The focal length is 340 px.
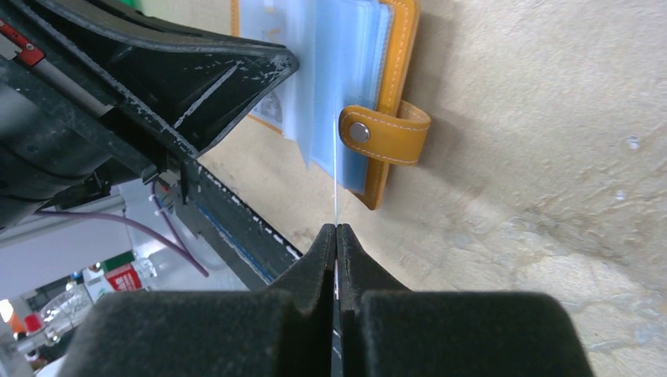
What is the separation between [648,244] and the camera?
0.12 meters

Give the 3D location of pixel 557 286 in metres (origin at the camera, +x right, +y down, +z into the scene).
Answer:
(0.095, 0.040, 0.147)

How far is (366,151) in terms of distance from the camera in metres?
0.16

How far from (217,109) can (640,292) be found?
0.21 m

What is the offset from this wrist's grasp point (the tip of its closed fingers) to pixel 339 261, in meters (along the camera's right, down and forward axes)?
(0.001, 0.005, -0.049)

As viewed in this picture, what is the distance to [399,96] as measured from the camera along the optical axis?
0.15m

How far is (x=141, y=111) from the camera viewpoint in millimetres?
165

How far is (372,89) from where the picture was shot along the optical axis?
0.516ft

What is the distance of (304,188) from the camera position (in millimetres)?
257

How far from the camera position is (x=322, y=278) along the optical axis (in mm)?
85

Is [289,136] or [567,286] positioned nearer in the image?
[567,286]

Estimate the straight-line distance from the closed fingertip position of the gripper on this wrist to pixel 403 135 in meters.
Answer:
0.05

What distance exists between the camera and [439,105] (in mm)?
157

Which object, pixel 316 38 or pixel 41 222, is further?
pixel 41 222

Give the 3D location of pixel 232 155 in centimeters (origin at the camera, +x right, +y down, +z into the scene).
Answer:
(-10.2, -3.7, 32.3)

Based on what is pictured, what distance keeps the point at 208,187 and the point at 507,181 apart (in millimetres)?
327

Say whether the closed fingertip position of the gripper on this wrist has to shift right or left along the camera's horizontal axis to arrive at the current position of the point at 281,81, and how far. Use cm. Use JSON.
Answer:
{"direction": "left", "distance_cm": 3.2}

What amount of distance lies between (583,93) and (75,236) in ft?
3.50

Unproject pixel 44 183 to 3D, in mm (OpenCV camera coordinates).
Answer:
(-150, -6, 171)

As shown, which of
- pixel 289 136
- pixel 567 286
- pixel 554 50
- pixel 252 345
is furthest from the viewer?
pixel 289 136

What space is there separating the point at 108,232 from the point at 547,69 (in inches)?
43.00

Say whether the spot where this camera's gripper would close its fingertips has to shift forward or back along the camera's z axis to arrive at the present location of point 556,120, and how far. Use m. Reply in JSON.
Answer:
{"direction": "back", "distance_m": 0.024}

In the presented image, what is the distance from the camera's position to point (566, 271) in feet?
0.47

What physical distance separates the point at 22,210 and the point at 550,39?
0.845 ft

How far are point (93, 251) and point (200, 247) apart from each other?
2.267ft

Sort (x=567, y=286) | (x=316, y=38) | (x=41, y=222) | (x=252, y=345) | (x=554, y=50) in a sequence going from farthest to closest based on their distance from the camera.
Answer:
(x=41, y=222) → (x=316, y=38) → (x=567, y=286) → (x=554, y=50) → (x=252, y=345)

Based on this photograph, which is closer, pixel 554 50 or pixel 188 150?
pixel 554 50
